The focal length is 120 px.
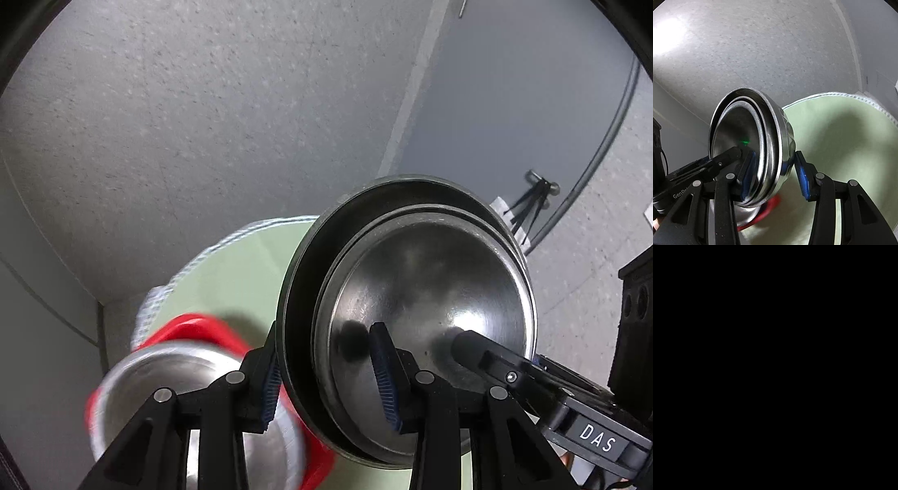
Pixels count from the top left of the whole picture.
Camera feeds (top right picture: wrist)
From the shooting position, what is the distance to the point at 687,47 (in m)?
0.723

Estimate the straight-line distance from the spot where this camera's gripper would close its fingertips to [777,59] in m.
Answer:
1.089

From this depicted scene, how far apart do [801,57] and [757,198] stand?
46.67 inches

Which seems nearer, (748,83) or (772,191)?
(772,191)

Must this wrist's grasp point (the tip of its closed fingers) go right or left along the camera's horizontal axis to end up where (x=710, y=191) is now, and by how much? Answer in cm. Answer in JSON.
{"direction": "left", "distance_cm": 4.5}

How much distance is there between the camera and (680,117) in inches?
38.93

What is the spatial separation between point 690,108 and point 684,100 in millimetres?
131

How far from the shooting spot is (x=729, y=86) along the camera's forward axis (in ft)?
3.688

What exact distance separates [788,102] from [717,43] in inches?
39.61

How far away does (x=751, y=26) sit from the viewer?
29.89 inches

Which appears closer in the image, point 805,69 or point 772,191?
point 772,191

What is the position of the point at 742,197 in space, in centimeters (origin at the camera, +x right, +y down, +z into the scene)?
(-2.2, 5.1, 6.6)

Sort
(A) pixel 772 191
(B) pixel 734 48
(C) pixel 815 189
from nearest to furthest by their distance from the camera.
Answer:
(C) pixel 815 189 < (A) pixel 772 191 < (B) pixel 734 48

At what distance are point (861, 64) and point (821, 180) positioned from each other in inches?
59.61

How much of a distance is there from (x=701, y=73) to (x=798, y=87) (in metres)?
1.060

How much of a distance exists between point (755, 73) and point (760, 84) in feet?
0.412

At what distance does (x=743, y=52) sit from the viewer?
91.3 centimetres

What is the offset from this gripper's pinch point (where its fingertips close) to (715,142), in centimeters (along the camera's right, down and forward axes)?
(-10.3, -0.5, 5.5)

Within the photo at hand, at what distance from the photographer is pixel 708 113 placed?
4.278ft

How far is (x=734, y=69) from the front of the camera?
3.336 feet

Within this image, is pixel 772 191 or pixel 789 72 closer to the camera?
pixel 772 191

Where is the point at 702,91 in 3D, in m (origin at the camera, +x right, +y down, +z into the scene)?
(-0.817, -0.352, 1.098)

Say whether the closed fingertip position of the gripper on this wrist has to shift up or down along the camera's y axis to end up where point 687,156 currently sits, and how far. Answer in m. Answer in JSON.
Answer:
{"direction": "down", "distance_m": 0.273}

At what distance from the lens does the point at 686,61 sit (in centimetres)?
81.8

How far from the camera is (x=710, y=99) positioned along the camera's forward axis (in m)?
1.183

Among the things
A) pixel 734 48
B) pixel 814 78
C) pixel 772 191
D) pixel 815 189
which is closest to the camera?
pixel 815 189

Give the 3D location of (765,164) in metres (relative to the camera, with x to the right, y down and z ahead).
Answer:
(-0.009, 0.039, 0.104)
